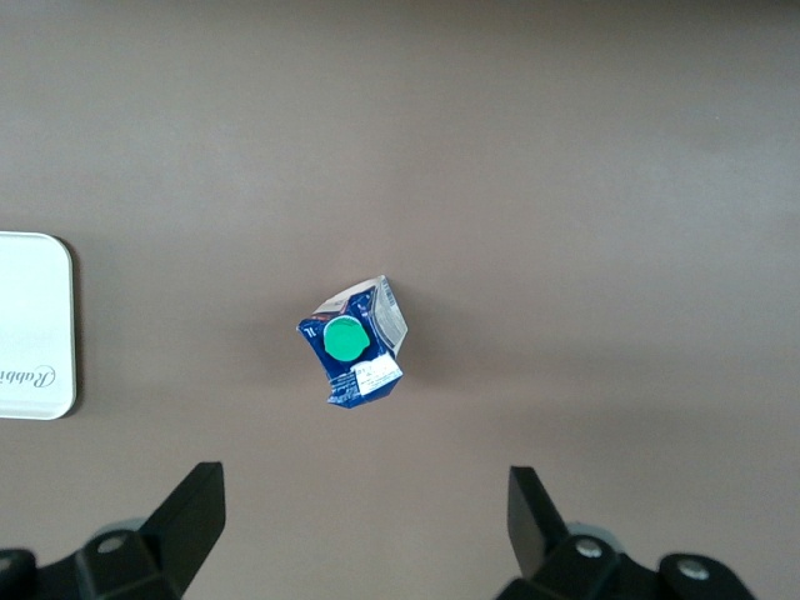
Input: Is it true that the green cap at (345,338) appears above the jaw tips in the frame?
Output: Yes
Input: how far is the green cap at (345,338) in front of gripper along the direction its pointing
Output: 22.8 cm
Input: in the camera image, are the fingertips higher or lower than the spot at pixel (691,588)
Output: Higher
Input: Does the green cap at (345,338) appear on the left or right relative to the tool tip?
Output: Left
